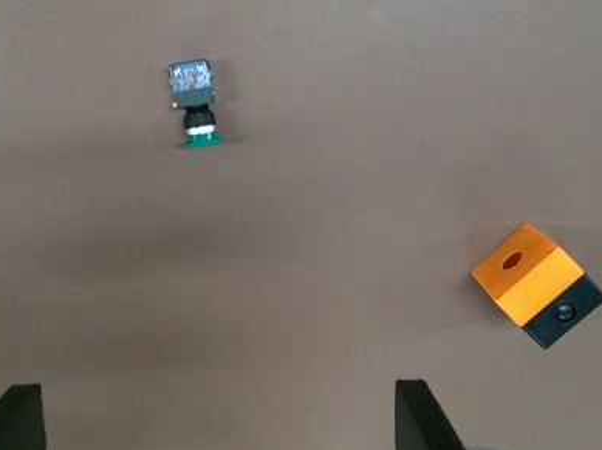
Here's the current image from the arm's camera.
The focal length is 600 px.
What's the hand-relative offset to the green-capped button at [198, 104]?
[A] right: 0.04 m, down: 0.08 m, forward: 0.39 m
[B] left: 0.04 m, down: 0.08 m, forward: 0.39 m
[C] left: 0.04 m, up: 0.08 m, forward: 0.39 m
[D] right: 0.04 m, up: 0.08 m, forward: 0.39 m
C
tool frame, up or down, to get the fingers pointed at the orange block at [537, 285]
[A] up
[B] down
B
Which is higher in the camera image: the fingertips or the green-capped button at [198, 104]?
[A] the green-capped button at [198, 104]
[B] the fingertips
A
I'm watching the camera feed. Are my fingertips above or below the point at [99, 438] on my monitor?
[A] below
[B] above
B
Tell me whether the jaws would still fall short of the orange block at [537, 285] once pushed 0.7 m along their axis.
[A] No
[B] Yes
A
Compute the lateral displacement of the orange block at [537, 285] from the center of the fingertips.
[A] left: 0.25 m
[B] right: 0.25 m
B
